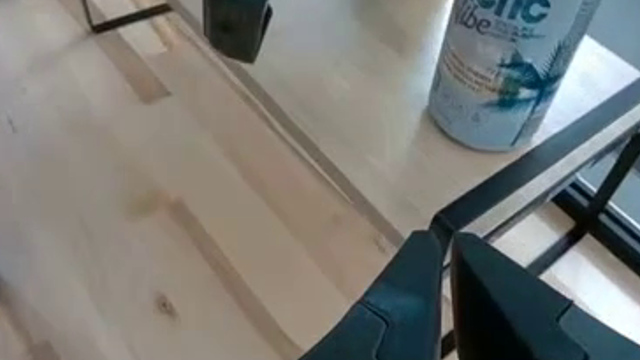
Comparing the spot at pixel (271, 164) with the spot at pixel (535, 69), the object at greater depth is the spot at pixel (271, 164).
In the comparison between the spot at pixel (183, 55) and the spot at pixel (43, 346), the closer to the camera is the spot at pixel (43, 346).
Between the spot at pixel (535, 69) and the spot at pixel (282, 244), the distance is 9.0 inches.
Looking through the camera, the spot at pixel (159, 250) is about 15.5 inches away.
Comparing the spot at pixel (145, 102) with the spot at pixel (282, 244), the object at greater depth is the spot at pixel (145, 102).
